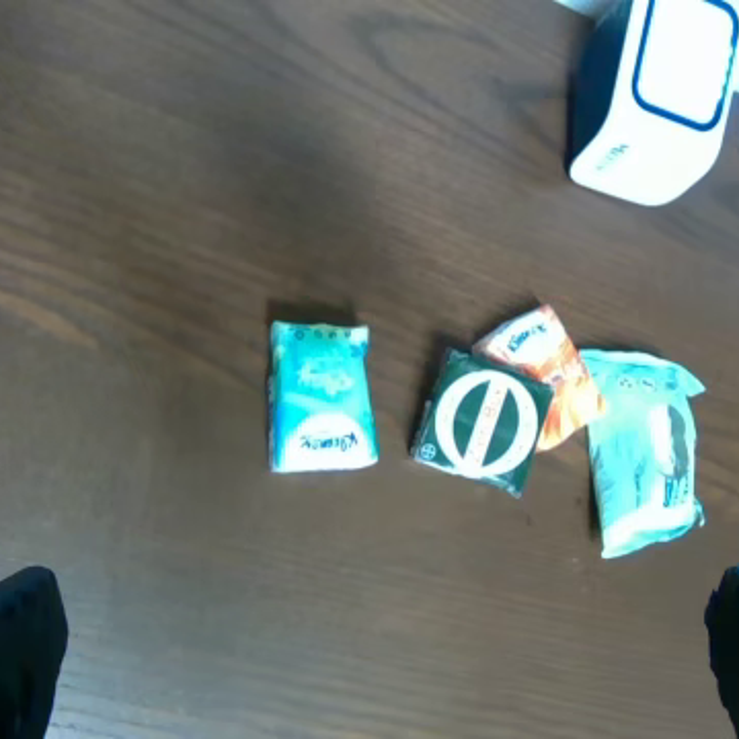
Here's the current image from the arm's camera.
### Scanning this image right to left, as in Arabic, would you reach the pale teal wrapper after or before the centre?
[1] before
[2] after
1

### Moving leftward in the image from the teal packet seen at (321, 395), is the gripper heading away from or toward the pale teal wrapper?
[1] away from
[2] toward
1

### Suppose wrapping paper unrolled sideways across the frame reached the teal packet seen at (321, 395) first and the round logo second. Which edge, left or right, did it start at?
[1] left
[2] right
1

